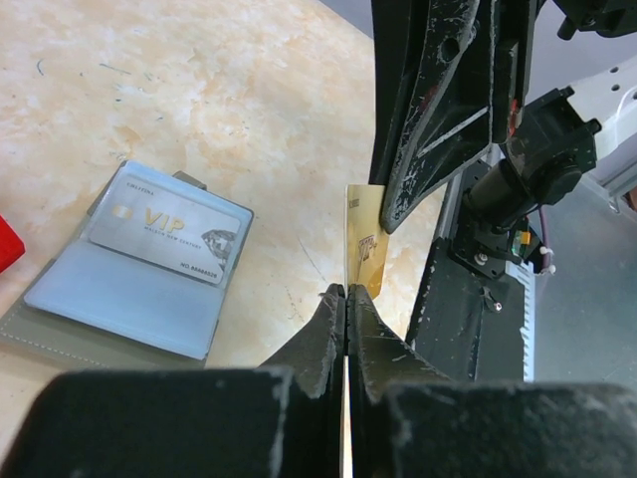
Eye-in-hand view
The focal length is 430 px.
- To push the gold card at (x=367, y=238) toward the silver-grey credit card at (x=159, y=228), which side of the gold card at (x=367, y=238) does my hand go on, left or right, from the camera's view?
- right
- Which way, left or right in the camera view, would the gold card at (x=367, y=238) need to slide to close the horizontal gap with the silver-grey credit card at (x=159, y=228)?
- left
